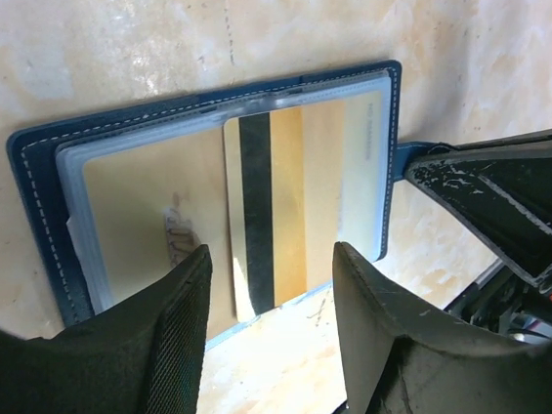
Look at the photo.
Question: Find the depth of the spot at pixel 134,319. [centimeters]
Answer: 8.2

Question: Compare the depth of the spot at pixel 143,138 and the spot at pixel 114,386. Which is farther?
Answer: spot at pixel 143,138

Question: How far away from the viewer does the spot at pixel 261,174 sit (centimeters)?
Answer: 16.4

